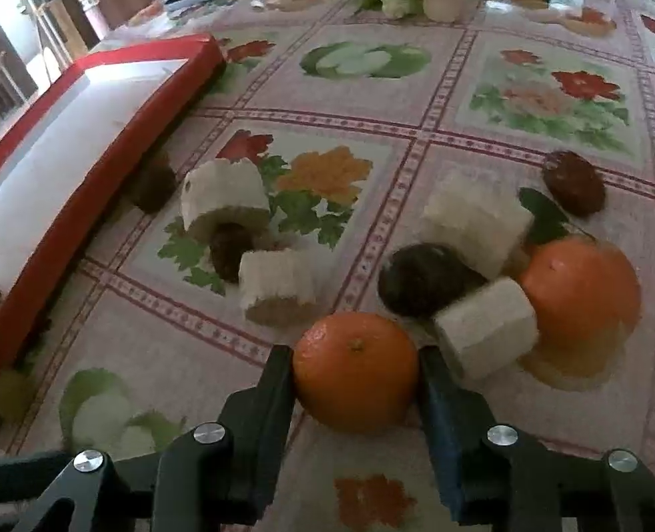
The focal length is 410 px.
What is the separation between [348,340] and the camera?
107 millimetres

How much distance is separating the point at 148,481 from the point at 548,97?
235 mm

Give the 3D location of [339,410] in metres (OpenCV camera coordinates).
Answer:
(0.003, 0.038, 0.104)

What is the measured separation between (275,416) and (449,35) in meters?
0.253

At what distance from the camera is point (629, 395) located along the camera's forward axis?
105 millimetres

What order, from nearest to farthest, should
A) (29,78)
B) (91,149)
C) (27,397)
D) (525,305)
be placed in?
(525,305)
(27,397)
(91,149)
(29,78)

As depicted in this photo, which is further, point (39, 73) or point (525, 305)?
point (39, 73)

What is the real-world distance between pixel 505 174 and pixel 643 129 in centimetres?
9.4

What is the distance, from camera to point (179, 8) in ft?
1.312

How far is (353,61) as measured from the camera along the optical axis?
23.6 centimetres

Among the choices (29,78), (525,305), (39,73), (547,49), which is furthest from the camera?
(39,73)

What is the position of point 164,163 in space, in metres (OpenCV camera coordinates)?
(-0.097, -0.060, 0.225)

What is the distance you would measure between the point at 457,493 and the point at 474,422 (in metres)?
0.018

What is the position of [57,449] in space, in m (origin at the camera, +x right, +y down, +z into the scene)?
(-0.122, 0.082, 0.141)

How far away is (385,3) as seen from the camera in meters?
0.251

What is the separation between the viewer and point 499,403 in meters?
0.118

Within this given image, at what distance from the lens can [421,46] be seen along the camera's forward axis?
0.231 m

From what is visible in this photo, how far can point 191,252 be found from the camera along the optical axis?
0.596 feet

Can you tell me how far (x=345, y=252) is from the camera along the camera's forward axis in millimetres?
162

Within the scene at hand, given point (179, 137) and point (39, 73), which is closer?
point (179, 137)

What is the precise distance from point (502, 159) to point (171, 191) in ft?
0.546

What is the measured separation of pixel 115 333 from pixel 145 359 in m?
0.024

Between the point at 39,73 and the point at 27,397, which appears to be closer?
the point at 27,397
